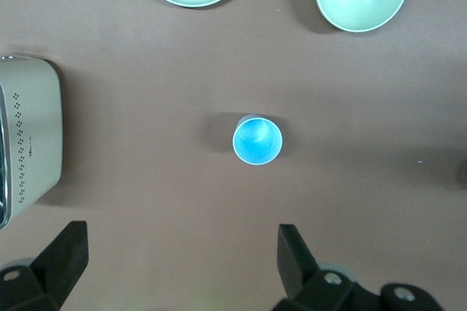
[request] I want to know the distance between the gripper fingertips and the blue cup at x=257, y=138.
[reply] 17.2 in
